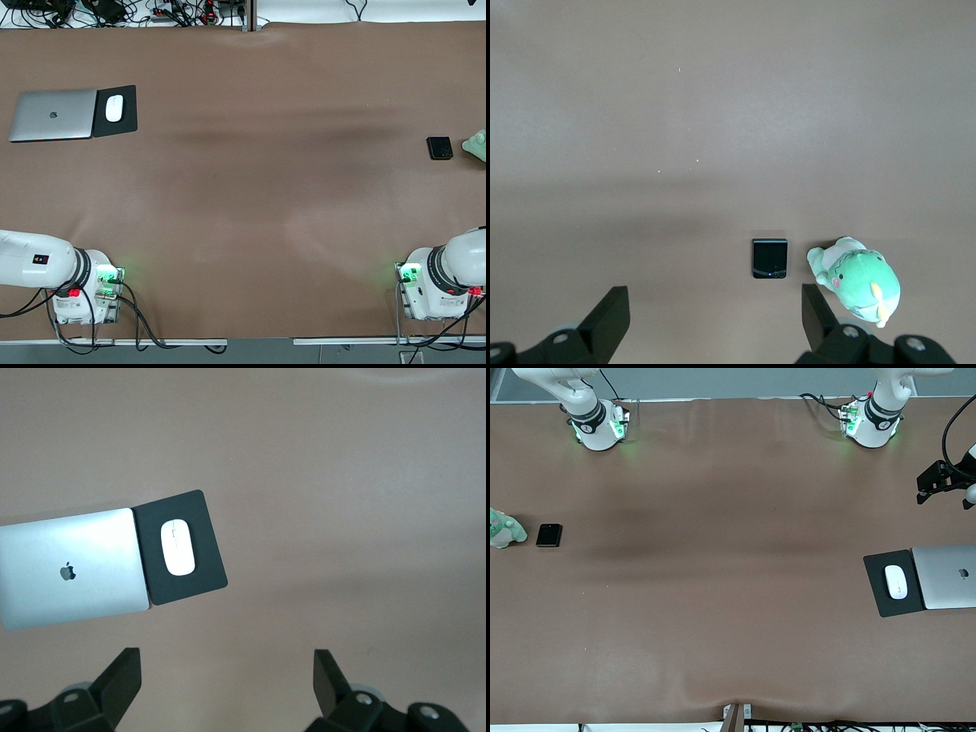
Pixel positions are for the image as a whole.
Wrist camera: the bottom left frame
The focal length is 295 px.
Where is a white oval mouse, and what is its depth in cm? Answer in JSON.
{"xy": [177, 547], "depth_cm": 58.8}
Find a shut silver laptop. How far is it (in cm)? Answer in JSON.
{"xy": [71, 569], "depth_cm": 58.6}
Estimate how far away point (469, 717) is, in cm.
65.8
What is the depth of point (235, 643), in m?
0.624
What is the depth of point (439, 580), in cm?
63.1
